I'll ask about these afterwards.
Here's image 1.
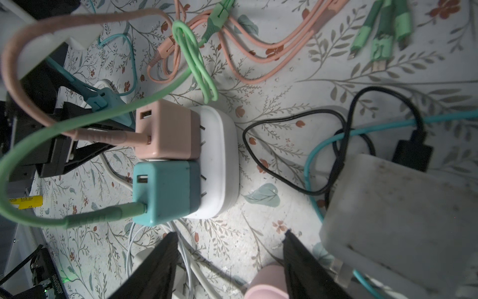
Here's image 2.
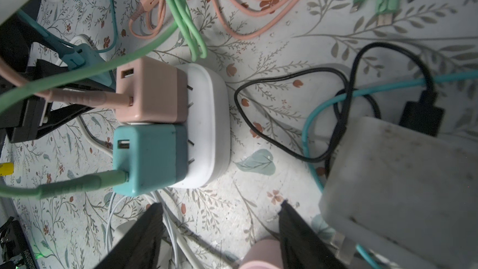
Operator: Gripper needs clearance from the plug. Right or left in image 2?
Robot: right
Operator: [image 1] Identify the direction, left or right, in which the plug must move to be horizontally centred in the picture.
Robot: right
